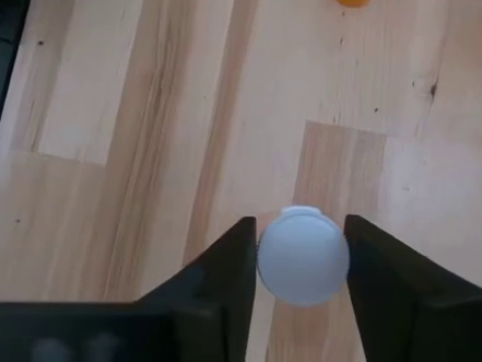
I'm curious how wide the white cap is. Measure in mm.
26
